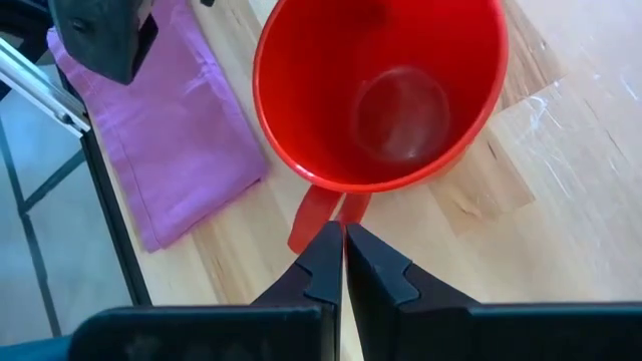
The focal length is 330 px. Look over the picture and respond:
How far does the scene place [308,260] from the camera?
7.6 cm

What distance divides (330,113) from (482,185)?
0.089 meters

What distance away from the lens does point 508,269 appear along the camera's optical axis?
0.548ft

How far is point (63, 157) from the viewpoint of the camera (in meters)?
1.657

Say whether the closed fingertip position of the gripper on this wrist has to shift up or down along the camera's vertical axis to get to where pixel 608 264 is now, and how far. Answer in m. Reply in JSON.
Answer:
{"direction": "down", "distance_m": 0.020}

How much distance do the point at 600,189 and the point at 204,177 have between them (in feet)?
0.755

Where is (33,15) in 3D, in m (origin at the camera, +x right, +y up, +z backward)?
(-0.264, 0.153, -0.297)

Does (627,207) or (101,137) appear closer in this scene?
(627,207)

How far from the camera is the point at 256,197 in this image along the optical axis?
8.86 inches

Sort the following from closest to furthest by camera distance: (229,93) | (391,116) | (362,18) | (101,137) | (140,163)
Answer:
(362,18)
(391,116)
(229,93)
(140,163)
(101,137)

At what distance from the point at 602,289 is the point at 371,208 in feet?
0.382

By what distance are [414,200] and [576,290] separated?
87mm

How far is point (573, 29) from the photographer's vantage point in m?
0.160

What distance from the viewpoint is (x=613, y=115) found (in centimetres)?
15.3

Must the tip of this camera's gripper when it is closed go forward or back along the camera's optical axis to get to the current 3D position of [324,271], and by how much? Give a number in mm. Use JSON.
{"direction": "back", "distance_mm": 38}

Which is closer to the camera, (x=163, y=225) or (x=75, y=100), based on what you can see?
(x=163, y=225)

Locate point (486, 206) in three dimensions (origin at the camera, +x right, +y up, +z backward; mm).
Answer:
(87, -13, -172)

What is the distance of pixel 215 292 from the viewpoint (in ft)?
0.774

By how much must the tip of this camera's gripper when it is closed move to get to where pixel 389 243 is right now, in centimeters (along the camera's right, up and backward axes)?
(2.9, -1.7, -8.1)

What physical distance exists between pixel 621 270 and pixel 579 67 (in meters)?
0.098

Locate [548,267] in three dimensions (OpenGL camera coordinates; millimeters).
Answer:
(112, -42, -160)

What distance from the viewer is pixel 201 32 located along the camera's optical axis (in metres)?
0.246

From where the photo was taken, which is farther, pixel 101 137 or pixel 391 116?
pixel 101 137

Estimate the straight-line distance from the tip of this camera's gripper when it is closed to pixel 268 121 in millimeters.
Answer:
54

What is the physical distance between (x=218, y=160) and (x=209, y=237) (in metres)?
0.057

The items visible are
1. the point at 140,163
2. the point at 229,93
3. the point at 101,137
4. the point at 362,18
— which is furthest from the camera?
the point at 101,137

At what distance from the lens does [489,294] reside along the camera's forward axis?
170mm
